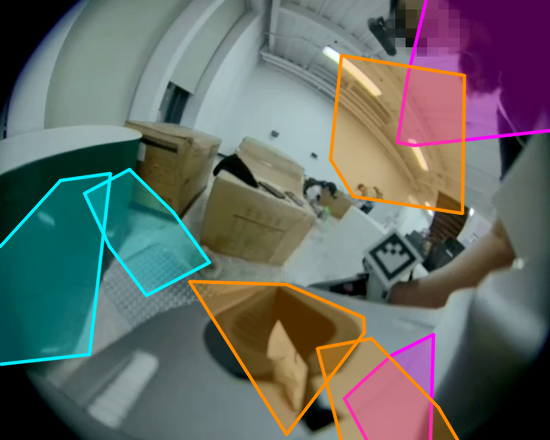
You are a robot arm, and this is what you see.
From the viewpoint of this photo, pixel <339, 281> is 18.9 cm away.
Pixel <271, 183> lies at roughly 85.7 cm from the camera.
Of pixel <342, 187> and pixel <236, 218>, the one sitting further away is pixel <342, 187>.
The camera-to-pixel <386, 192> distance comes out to 392.5 cm.
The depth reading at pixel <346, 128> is 279.2 cm.
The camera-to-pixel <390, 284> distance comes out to 12.2 cm.
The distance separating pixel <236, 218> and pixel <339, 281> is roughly 52.7 cm.
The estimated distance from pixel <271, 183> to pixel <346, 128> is 350.0 cm.
